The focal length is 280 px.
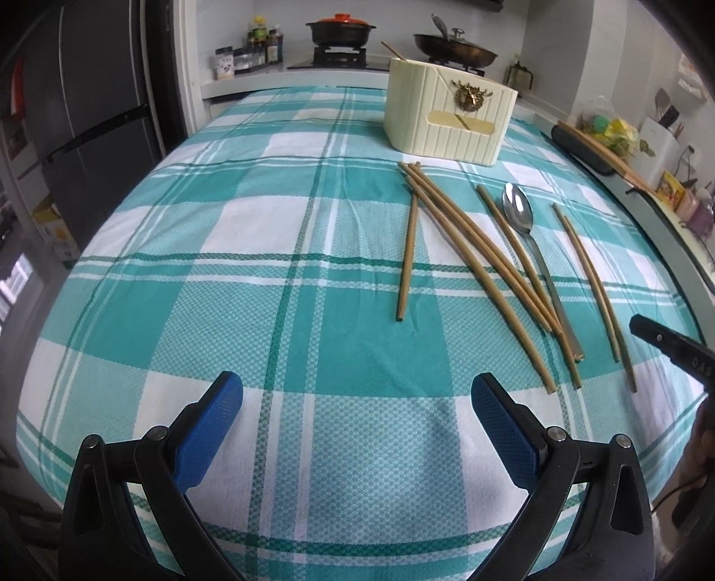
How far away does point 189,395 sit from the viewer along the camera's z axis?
0.12 metres

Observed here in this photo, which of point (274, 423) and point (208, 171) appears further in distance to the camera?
point (208, 171)

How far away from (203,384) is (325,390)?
6.8 centimetres

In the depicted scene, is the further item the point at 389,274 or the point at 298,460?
the point at 389,274

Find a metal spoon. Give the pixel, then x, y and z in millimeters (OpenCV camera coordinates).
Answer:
(518,210), at (168, -88, 239)

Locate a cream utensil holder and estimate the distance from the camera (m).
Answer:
(447, 116), 0.279 m

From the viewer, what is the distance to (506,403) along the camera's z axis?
0.08 meters

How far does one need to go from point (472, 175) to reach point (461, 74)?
13.5cm

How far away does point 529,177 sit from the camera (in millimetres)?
340

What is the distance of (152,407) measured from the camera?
115 mm

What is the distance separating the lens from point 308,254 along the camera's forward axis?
0.638ft

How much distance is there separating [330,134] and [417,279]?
0.944ft

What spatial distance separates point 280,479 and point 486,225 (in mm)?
256

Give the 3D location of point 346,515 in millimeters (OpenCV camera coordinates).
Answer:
(-4, 98, 95)

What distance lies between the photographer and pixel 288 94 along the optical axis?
1.785 feet

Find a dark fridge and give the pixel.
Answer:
[80, 112]

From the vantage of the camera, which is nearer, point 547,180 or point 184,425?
point 184,425

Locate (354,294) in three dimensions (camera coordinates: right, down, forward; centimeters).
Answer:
(-0.1, -0.1, 17.6)

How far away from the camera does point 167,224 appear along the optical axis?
0.21 meters

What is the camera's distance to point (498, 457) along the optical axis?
112 millimetres
